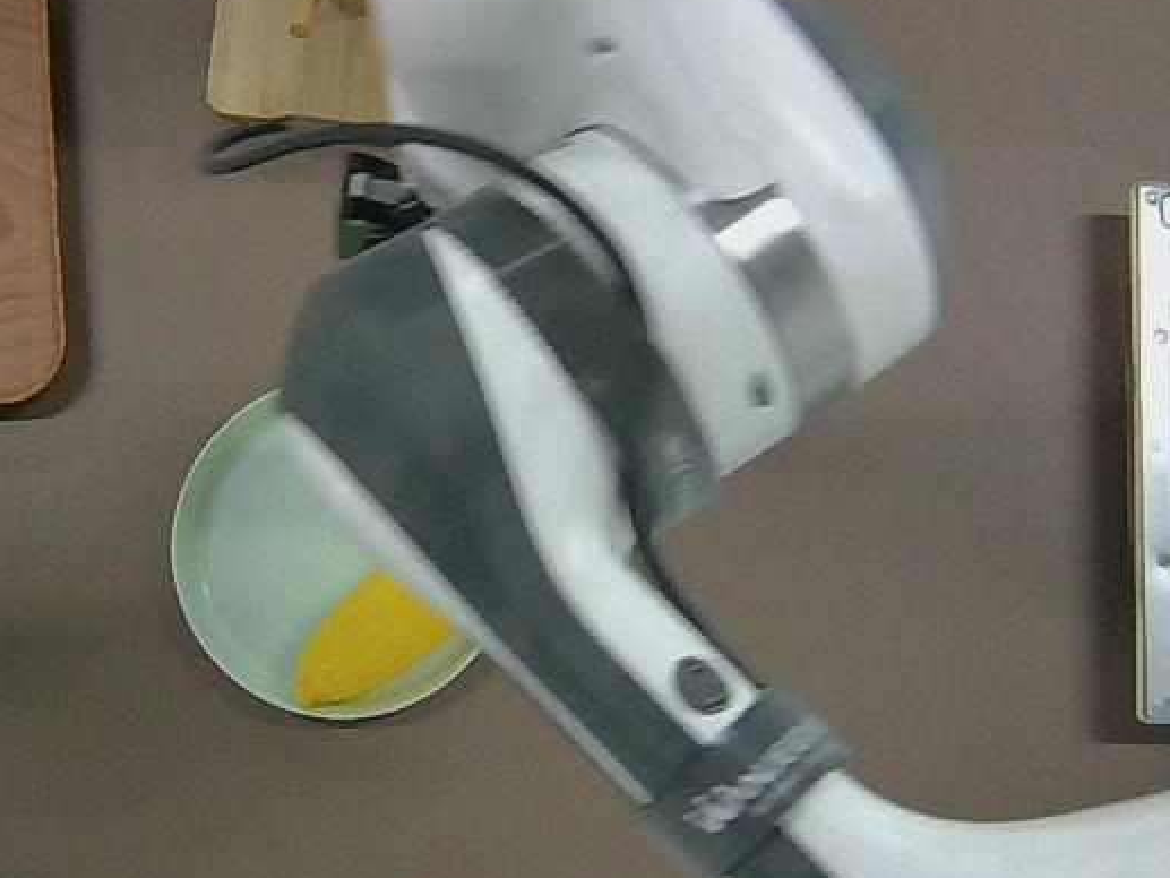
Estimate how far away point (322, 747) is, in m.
0.841
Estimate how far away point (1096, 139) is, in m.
0.875
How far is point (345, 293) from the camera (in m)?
0.382
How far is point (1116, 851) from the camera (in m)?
0.335
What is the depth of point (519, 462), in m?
0.367
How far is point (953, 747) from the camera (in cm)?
84.2
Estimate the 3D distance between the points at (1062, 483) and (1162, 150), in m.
0.201
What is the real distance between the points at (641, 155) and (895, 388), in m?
0.514
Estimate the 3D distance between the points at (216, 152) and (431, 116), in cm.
47.3
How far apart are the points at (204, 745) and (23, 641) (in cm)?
11.5
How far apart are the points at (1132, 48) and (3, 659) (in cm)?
72.2
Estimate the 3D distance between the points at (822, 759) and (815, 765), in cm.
0.2
